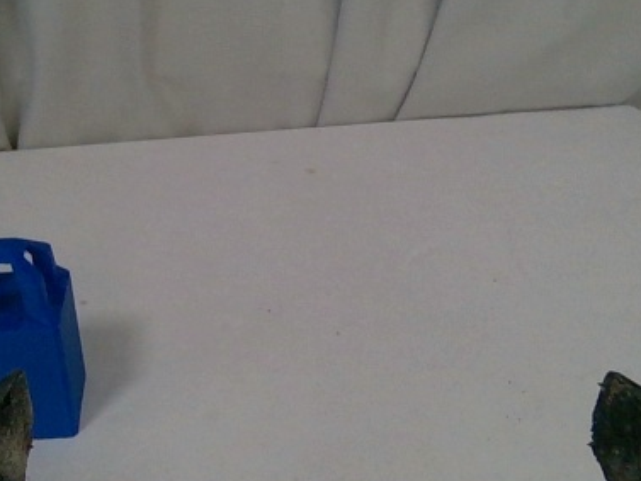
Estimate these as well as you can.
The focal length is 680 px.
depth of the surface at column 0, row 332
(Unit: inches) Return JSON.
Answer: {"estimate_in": 10.8}
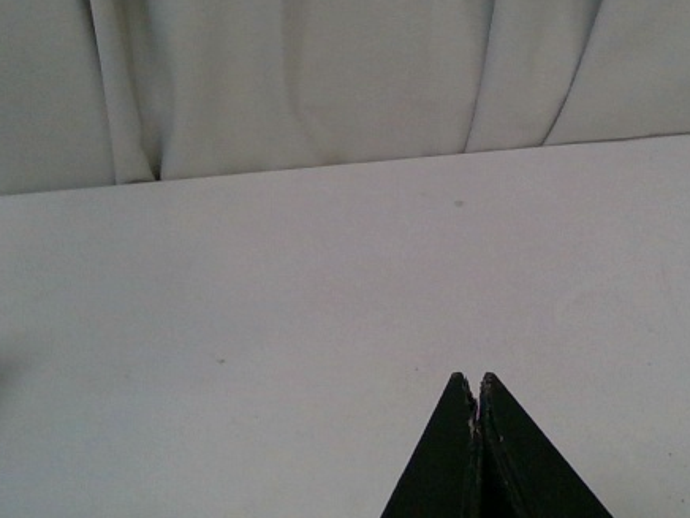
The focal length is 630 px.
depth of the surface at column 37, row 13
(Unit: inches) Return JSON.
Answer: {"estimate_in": 18.3}
